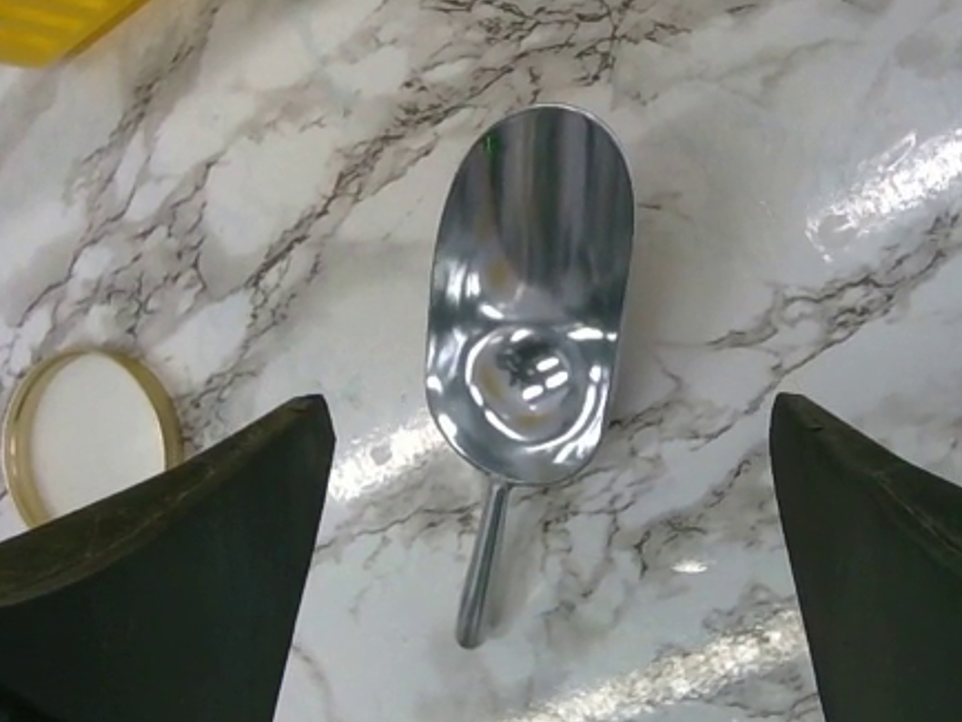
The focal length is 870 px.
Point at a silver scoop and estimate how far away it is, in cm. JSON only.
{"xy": [539, 213], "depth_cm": 23.9}
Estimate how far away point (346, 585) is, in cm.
32.1
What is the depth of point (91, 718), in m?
0.08
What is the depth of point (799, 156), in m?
0.27
